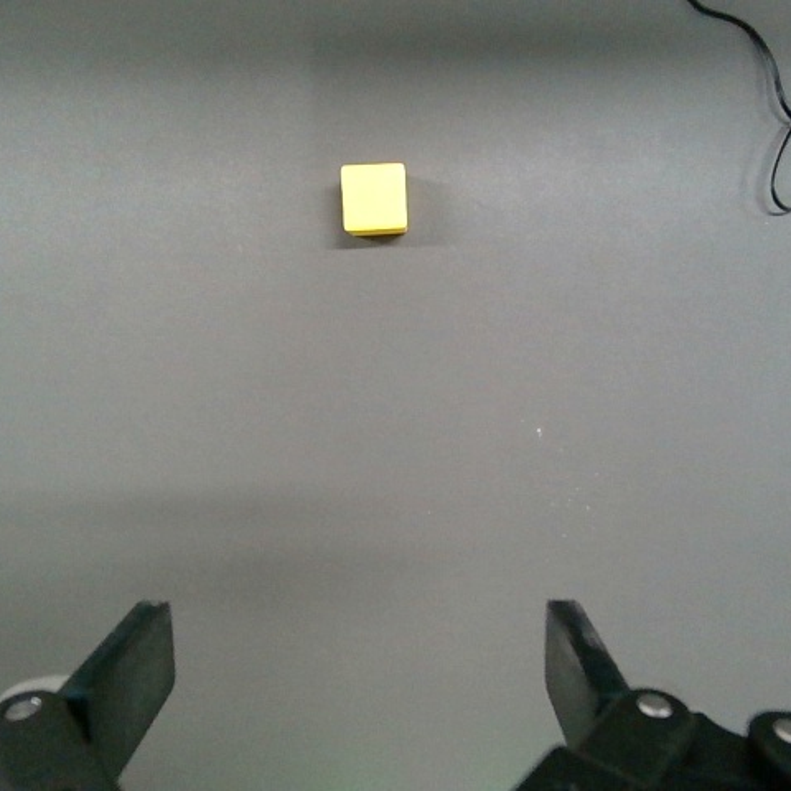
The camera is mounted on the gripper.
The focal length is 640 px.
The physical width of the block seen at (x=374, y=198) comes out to 53 mm.
